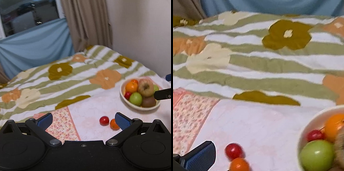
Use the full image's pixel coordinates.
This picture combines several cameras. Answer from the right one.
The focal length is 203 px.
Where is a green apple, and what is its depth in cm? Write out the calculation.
Position in the image: (316, 156)
Opposite edges: (299, 161), (334, 153)
Apparent size = sqrt((334 - 299)^2 + (161 - 153)^2) = 36 px
Real size ≈ 5.3 cm
Depth = focal length * real size / apparent size = 203 * 5.3 / 36 = 29.9 cm
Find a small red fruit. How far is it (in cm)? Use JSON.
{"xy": [234, 151], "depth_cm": 33.2}
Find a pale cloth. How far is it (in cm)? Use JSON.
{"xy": [270, 123], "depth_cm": 39.9}
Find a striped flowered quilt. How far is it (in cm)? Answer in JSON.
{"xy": [276, 58], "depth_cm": 88.3}
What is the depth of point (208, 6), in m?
1.520
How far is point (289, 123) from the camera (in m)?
0.394
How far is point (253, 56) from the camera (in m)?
0.909
